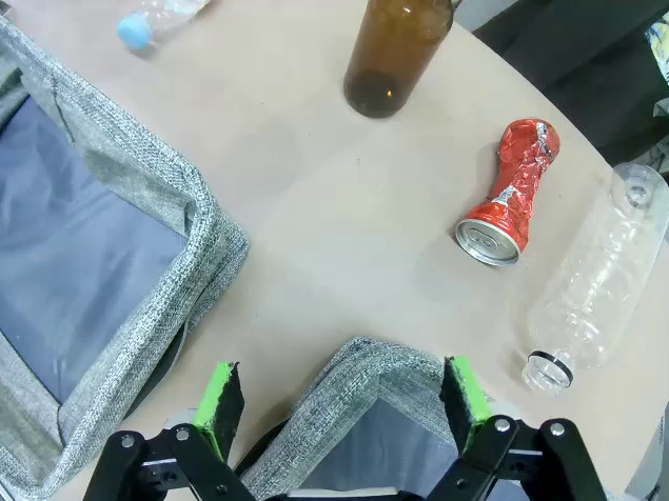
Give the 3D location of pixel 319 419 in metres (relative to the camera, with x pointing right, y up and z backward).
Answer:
(-0.007, -0.079, -0.165)

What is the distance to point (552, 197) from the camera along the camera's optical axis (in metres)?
0.315

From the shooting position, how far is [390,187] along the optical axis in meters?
0.289

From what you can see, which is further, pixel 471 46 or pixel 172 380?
pixel 471 46

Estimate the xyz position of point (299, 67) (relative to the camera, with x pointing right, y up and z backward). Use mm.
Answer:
(-30, 155, -297)

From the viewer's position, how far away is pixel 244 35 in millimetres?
296

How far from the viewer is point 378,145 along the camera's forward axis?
29.4 cm

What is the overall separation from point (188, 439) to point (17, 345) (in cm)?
24.3

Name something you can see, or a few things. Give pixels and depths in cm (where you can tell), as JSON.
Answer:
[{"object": "ribbed clear plastic bottle", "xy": [593, 284]}, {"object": "red can", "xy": [509, 188], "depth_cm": 26.0}]

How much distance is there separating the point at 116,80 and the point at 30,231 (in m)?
0.147

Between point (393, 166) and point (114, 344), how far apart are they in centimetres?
24.7

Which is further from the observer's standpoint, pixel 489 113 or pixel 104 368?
pixel 489 113

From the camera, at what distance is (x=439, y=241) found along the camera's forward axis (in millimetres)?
288

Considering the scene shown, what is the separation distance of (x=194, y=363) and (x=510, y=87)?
377 millimetres

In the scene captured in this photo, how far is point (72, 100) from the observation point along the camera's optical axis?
16.0cm

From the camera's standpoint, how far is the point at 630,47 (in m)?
0.414

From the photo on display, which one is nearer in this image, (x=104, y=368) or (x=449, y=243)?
(x=104, y=368)

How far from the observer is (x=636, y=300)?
0.315 metres
